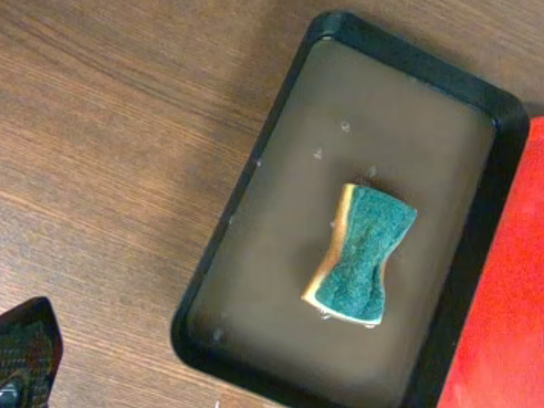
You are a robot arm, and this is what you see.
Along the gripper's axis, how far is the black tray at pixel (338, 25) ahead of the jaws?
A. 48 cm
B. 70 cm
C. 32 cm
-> C
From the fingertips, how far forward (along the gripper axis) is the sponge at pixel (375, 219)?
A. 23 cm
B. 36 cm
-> A
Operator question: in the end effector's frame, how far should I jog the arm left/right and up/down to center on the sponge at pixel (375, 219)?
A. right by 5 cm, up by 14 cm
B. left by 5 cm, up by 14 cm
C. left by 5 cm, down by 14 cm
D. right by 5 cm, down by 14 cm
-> D
